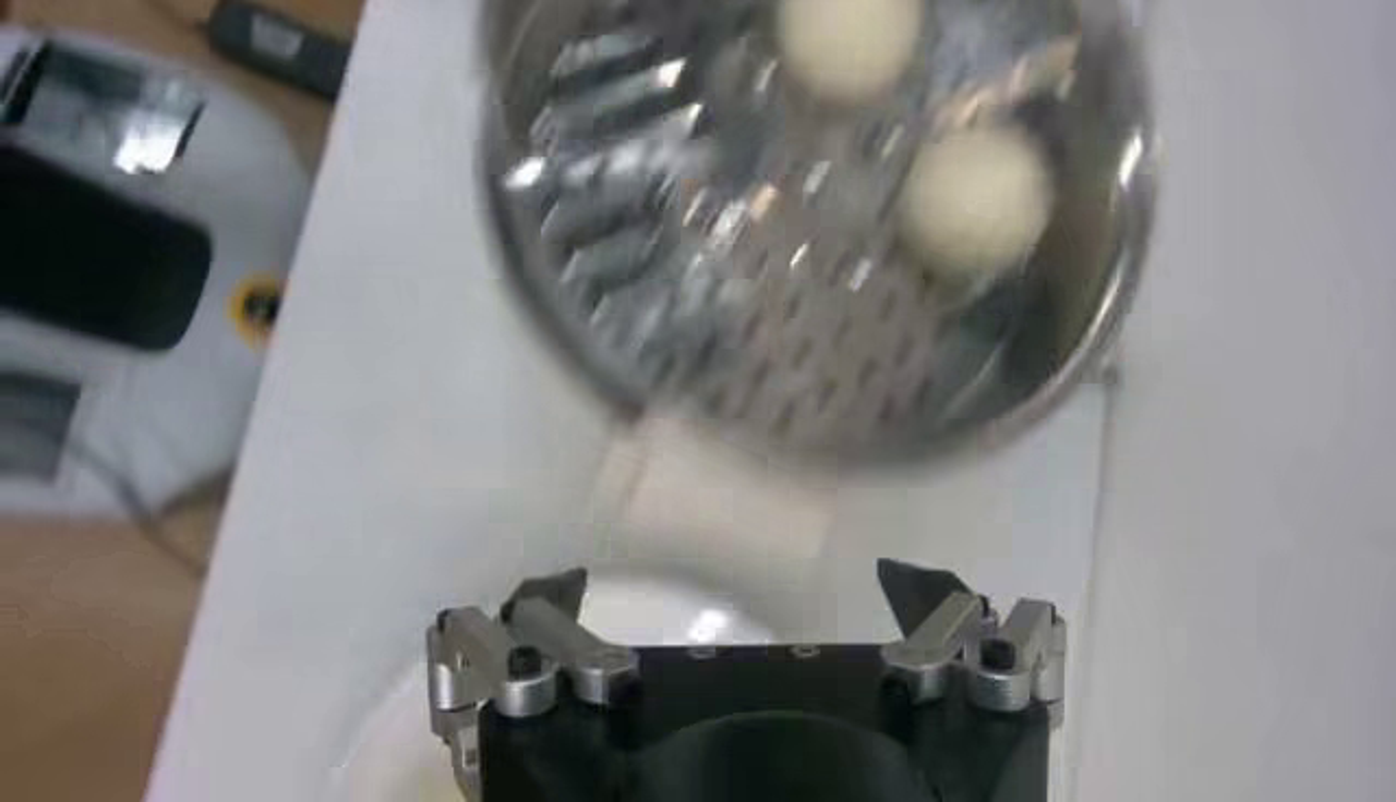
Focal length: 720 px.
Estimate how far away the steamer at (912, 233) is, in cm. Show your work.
Actual size ≈ 28.0 cm
Edge pixels: (498, 233), (1146, 233)
Size in pixels = 1146 − 498 = 648 px
Distance from the camera = focal length × actual size ÷ size in pixels = 720 × 28.0 ÷ 648 = 31.1 cm
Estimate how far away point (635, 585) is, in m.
0.432
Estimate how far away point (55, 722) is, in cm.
96.0
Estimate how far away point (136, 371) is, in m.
0.848
